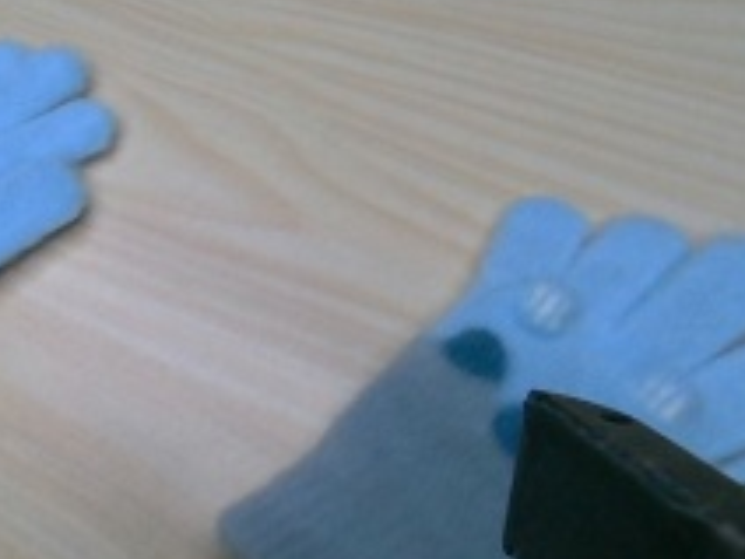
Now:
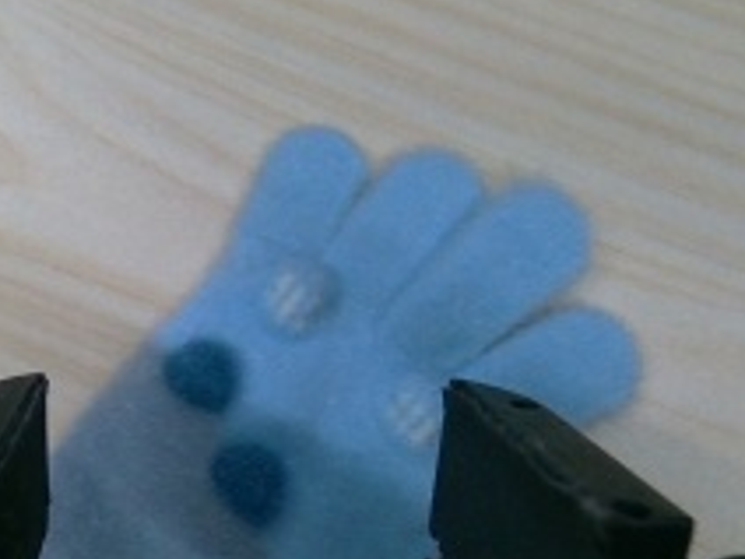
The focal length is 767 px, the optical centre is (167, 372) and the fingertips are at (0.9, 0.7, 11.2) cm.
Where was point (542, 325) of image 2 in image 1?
out of view
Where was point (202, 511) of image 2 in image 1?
[483, 460]
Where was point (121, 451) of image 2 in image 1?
[407, 411]
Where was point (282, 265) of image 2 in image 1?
[535, 281]
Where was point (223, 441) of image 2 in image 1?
[500, 405]
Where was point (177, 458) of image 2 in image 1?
[461, 418]
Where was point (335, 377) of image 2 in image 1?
[587, 367]
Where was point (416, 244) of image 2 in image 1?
[641, 276]
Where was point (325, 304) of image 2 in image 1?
[572, 312]
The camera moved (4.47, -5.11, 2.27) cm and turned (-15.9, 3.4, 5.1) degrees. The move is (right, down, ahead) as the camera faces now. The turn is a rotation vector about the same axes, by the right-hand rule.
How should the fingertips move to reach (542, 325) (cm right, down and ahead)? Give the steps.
In image 1: out of view, so can't triangulate
Depth: about 12.9 cm
Right of the camera = (x - centre x) * depth / focal length = (542 - 167) * 12.9 / 767 = 6.3 cm
Down from the camera = (y - centre y) * depth / focal length = (325 - 372) * 12.9 / 767 = -0.8 cm
From the fingertips = (right, down, depth) - fingertips = (6.3, -0.8, 12.9) - (0.9, 0.7, 11.2) = (5.4, -1.5, 1.7) cm
Would closing now pinch that exact spot? no
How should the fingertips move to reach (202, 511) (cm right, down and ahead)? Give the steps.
In image 1: (483, 460)
Lens distortion: small
Corrected for the turn = (483, 460) rotated by (15.9, -3.4, -5.1) degrees = (431, 220)
Shift in y = 220 - 511 = -291 px
Pixels from centre = 220 - 372 = -152 px
Depth = (focal length * move down - pixels from centre * move ahead) / shift = (767 * (-5.11) - (-152) * 2.27) / (-291) = (-3919.37 - (-345.04)) / (-291) = -3574.33 / (-291) = 12.3 cm
Right of the camera = (x - centre x) * depth / focal length = (202 - 167) * 12.3 / 767 = 0.6 cm
Down from the camera = (y - centre y) * depth / focal length = (511 - 372) * 12.3 / 767 = 2.2 cm
From the fingertips = (right, down, depth) - fingertips = (0.6, 2.2, 12.3) - (0.9, 0.7, 11.2) = (-0.3, 1.5, 1.1) cm
Would closing now pinch that exact spot? no
